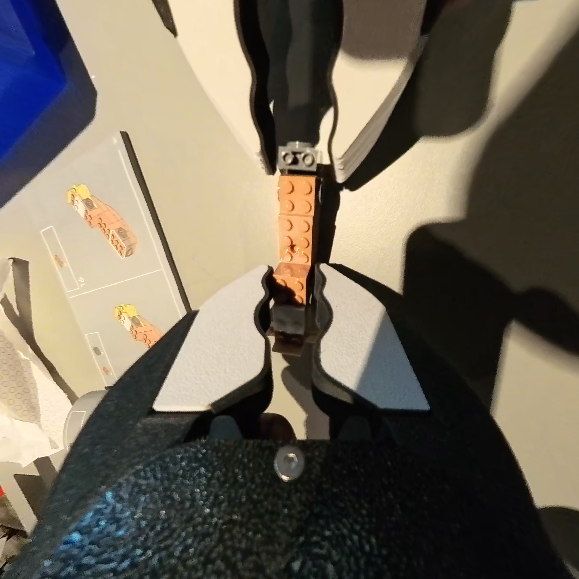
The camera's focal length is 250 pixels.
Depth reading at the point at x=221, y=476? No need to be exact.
About 47 mm
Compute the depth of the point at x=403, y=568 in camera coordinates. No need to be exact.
About 37 mm
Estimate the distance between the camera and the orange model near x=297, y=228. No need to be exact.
About 119 mm
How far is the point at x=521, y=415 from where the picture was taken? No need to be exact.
About 132 mm
